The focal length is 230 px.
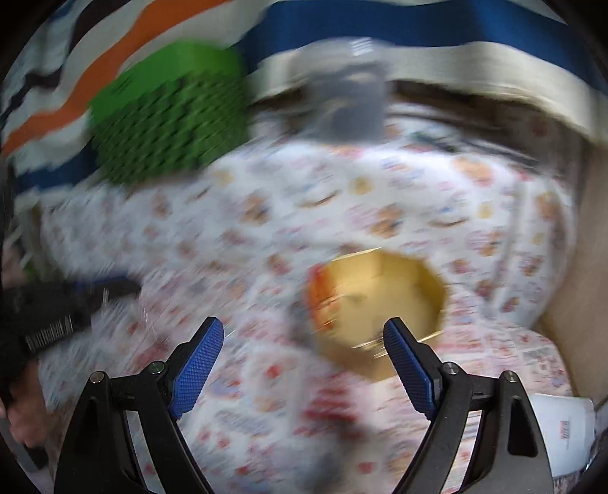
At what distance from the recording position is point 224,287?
0.866ft

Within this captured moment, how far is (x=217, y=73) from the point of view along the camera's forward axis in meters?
0.174

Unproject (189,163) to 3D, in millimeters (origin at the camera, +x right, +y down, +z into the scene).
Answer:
(-108, -88, 190)

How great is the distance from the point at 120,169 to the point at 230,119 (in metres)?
0.148

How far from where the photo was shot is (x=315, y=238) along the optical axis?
240 millimetres

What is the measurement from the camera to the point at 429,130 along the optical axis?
233mm

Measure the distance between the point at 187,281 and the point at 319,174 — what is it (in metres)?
0.210

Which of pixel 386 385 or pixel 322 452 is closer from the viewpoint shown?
pixel 322 452

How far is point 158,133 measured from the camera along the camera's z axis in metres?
0.171

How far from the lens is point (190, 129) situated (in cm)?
16.8

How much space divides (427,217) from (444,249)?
0.047 metres

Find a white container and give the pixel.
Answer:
(562, 429)

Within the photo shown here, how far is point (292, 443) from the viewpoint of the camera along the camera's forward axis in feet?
0.397

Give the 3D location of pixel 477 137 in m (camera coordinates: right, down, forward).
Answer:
(0.218, -0.149, 0.204)

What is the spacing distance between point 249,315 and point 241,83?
0.278 meters

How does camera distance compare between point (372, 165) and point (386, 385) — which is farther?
point (372, 165)

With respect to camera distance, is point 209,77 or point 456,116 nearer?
point 209,77

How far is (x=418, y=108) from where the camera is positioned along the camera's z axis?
0.231 m
